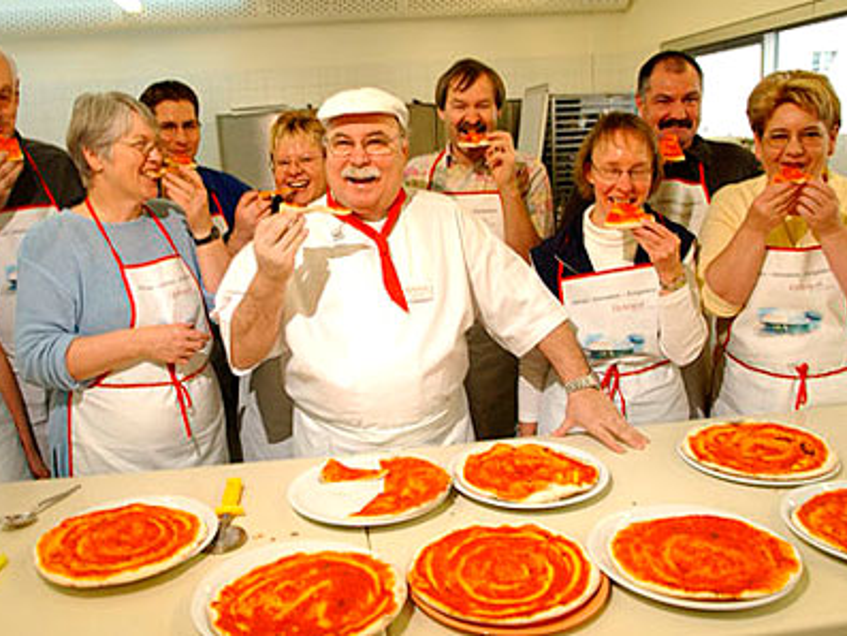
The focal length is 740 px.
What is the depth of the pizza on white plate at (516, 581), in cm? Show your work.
Opposite edges: (409, 574), (601, 574)
Physical span ≈ 33.7 cm
Span in the image = 601 − 409 = 192 px
Depth = focal length × physical span / span in the image = 740 × 33.7 / 192 = 129.9 cm
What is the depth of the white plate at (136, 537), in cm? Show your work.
Opposite edges: (34, 560), (217, 524)
Physical span ≈ 40.2 cm
Span in the image = √((217 − 34)² + (560 − 524)²) = 187 px
Depth = focal length × physical span / span in the image = 740 × 40.2 / 187 = 159.1 cm
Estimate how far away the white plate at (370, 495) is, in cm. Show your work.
Opposite edges: (286, 495), (453, 487)
Physical span ≈ 36.6 cm
Span in the image = √((453 − 286)² + (495 − 487)²) = 167 px
Depth = focal length × physical span / span in the image = 740 × 36.6 / 167 = 162.2 cm
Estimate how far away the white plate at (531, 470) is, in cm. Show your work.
Opposite edges: (454, 474), (611, 475)
Physical span ≈ 35.4 cm
Span in the image = √((611 − 454)² + (475 − 474)²) = 157 px
Depth = focal length × physical span / span in the image = 740 × 35.4 / 157 = 166.9 cm
